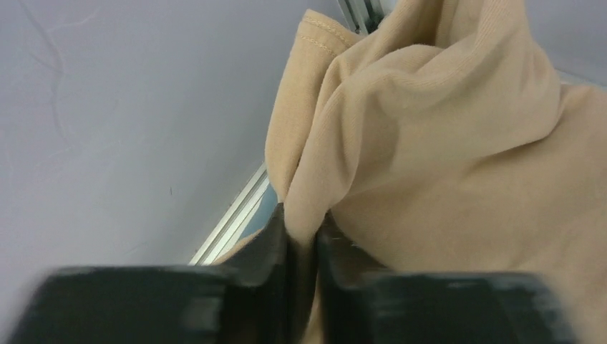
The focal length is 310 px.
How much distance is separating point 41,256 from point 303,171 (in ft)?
0.91

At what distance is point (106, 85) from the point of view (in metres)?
0.23

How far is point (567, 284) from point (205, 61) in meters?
0.29

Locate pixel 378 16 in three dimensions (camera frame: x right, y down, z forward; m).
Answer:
(0.080, -0.182, 0.357)

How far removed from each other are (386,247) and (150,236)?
0.916 ft

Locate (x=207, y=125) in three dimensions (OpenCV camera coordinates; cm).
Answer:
(-10.1, -4.8, 30.8)

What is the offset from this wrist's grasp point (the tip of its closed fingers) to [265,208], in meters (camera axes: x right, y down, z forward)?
(-0.034, 0.012, 0.116)

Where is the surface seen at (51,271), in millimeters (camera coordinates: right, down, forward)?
(-230, 88, 274)

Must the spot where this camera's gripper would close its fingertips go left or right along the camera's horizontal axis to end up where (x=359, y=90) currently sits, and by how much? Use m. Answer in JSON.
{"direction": "right", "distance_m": 0.021}

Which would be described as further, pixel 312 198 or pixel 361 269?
pixel 312 198

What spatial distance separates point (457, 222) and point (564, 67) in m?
0.18

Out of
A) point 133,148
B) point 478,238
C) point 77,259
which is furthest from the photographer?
point 77,259

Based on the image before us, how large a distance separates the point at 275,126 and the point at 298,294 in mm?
69

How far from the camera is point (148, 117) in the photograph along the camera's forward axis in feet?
0.85

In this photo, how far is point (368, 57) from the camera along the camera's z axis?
13.2cm

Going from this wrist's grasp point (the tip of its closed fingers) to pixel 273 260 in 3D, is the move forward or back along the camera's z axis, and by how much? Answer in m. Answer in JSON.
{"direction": "back", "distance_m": 0.069}

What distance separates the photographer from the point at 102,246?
0.30 meters

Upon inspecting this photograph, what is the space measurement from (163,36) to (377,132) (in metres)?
0.19

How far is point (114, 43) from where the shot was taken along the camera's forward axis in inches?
8.44

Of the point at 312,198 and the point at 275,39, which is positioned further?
the point at 275,39

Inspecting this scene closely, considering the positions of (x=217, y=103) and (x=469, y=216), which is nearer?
(x=469, y=216)

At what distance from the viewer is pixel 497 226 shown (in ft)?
0.55

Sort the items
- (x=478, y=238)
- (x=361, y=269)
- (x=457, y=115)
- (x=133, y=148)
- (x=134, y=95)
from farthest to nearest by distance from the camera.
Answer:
(x=133, y=148) > (x=134, y=95) > (x=478, y=238) > (x=457, y=115) > (x=361, y=269)

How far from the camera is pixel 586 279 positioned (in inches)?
6.27

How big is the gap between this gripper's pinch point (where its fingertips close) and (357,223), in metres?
0.03

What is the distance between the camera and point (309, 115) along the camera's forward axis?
0.435ft

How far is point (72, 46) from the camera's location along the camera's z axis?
0.20m
